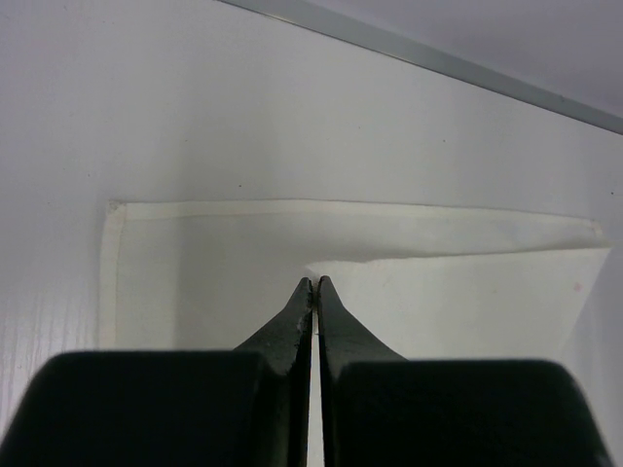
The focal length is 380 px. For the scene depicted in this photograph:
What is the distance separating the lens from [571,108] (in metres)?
0.45

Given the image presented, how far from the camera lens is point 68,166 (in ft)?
0.70

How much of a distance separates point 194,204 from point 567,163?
403 mm

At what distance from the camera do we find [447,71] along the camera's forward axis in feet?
1.18

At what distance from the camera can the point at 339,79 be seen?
0.979 feet

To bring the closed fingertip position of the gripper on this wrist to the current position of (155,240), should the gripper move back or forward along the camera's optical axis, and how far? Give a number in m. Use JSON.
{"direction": "forward", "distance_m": 0.080}

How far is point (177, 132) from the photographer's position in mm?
241

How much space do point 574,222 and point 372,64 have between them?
28.7cm

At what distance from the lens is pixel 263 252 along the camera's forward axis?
0.845ft

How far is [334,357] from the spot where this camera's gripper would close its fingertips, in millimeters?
74

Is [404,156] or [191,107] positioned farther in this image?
[404,156]

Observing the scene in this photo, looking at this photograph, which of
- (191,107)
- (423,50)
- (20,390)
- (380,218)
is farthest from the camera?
(423,50)

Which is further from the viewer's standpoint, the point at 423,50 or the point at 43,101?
the point at 423,50

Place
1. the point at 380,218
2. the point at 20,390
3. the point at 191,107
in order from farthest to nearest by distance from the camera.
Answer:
the point at 380,218 > the point at 191,107 > the point at 20,390

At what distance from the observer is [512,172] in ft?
1.24

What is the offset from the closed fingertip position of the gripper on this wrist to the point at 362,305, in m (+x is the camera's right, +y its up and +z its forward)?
(0.036, -0.034, 0.137)

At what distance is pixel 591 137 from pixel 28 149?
54.3 centimetres

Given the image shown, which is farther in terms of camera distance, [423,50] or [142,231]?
[423,50]

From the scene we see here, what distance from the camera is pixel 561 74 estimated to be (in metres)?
0.39

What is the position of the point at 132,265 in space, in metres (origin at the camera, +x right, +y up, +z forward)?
(-0.108, -0.017, 0.222)

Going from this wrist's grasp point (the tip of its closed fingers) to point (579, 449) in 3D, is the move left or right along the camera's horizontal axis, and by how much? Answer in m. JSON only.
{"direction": "right", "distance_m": 0.022}

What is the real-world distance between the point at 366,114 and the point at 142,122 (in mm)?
167

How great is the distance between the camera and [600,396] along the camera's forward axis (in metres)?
0.40

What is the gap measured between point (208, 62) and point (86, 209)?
124 millimetres

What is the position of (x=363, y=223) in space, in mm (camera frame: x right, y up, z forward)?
(36, 9, 294)

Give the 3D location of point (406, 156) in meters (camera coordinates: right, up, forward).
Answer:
(0.075, 0.067, 0.320)

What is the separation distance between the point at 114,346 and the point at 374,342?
185 millimetres
